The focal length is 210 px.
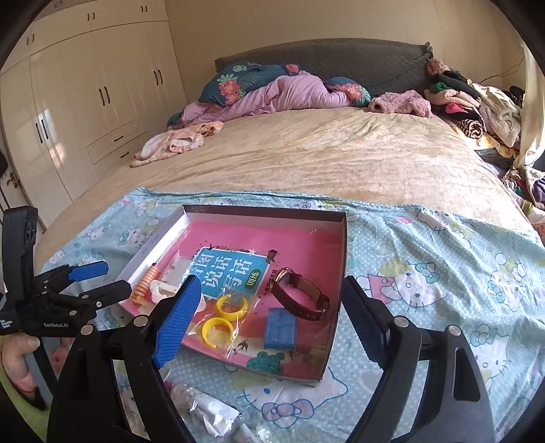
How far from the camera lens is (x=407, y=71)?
1092 millimetres

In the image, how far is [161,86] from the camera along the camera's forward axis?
1962 millimetres

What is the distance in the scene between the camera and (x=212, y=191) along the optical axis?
485 mm

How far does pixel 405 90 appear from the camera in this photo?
1.191 meters

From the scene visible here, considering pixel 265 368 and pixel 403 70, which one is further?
pixel 403 70

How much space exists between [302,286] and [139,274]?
25.8 cm

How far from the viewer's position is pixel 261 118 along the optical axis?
1163 millimetres

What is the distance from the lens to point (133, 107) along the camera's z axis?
1.722 meters

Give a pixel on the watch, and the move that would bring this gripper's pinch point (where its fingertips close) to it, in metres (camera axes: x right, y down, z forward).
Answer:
(292, 302), offset (0.020, 0.041, 0.066)

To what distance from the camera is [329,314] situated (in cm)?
20.8

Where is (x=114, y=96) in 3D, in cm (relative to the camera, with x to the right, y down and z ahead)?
(-166.9, -135.4, 144.1)

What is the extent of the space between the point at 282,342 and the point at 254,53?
2.314 meters

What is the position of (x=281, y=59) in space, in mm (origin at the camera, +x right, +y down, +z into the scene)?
(98, -1541, 1510)

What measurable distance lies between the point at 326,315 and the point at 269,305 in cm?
6.6

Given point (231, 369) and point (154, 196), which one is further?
point (154, 196)

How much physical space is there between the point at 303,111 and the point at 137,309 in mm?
1285

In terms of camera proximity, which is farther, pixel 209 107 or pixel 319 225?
pixel 209 107

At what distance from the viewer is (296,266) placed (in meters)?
0.271

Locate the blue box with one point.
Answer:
(280,328)
